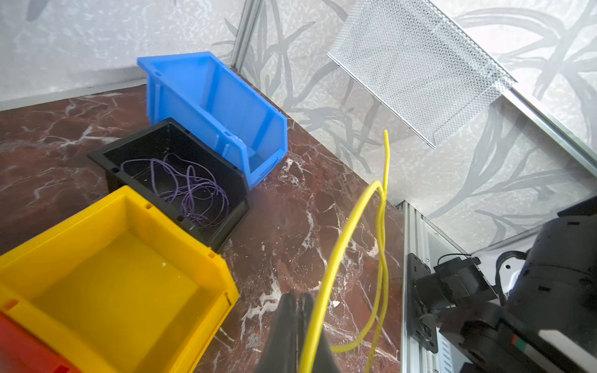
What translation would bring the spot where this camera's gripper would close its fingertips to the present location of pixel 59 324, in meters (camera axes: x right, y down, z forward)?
(-0.184, 0.050, 0.066)

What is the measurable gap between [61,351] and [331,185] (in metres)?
0.510

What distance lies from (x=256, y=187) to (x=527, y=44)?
651 millimetres

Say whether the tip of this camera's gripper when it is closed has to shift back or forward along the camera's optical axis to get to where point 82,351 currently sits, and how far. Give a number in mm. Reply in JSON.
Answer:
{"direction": "forward", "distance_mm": 61}

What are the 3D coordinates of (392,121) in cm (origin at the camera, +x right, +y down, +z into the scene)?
(28.6, -17.9, 63.0)

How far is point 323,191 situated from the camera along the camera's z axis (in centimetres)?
53.7

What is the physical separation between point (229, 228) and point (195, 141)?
139 millimetres

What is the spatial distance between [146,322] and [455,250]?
2.819 ft

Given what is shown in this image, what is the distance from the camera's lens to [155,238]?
261 mm

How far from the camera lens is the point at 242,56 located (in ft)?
2.295

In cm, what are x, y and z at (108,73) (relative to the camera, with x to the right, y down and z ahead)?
(-37.6, -20.8, 41.6)

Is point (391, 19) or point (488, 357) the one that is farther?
point (391, 19)

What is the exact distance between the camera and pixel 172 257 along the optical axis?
0.270 m

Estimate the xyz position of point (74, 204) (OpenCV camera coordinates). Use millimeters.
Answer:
(-287, 23, 268)

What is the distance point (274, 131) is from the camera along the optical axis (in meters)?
0.453

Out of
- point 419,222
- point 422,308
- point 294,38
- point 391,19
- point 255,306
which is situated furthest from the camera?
point 419,222

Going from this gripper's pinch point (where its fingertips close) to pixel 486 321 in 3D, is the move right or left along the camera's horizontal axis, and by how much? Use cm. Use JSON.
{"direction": "right", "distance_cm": 10.6}

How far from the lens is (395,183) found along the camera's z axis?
0.715 metres

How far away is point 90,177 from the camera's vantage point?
295 mm

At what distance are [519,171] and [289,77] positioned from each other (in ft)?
2.308

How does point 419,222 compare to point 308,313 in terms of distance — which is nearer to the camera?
point 308,313

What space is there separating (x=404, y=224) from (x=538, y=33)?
0.493 m

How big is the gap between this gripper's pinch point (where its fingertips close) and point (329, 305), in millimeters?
313

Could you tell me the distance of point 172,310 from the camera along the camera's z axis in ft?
0.835

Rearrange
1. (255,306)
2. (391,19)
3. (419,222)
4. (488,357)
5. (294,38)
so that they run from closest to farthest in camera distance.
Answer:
(488,357) < (255,306) < (391,19) < (294,38) < (419,222)

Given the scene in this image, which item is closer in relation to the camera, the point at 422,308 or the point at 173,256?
the point at 173,256

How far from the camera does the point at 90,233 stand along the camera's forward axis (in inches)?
8.68
